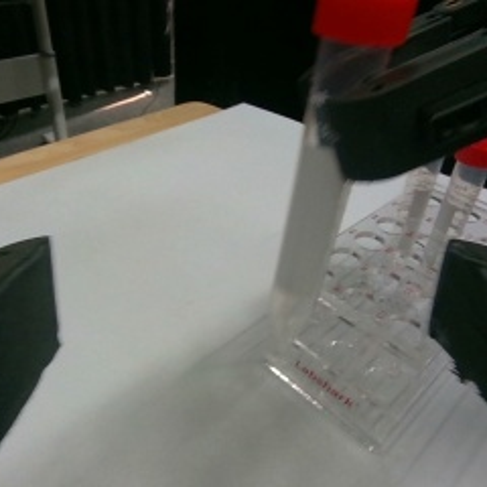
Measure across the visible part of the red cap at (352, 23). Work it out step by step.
Actual size ≈ 2.1 cm
Opposite edges: (315, 23), (410, 23)
Size in pixels = 410 - 315 = 95 px
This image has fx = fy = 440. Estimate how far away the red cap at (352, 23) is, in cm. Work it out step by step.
Distance = focal length * actual size / size in pixels = 440 * 2.1 / 95 = 9.7 cm
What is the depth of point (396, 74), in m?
0.103
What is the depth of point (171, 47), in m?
2.484
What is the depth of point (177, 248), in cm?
35.7
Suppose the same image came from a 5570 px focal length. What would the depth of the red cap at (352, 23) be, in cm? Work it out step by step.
Distance = focal length * actual size / size in pixels = 5570 * 2.1 / 95 = 123.1 cm
